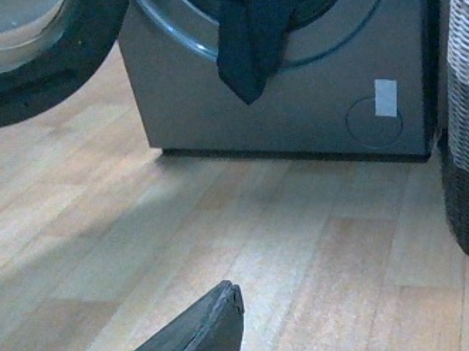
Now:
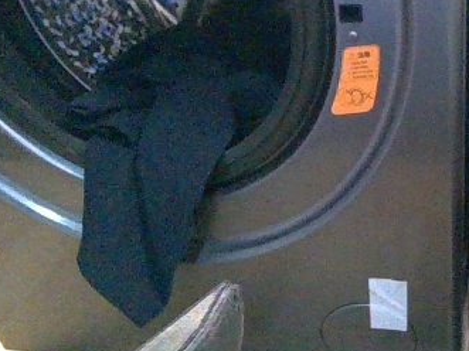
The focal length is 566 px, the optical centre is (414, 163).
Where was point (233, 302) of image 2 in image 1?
on the gripper
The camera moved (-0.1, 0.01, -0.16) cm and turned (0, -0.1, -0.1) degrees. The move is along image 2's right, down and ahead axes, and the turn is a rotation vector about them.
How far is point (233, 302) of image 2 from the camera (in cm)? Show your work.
Same point in image 1: it moves with the camera, so can't triangulate
Depth by eye ≈ 9.9 cm
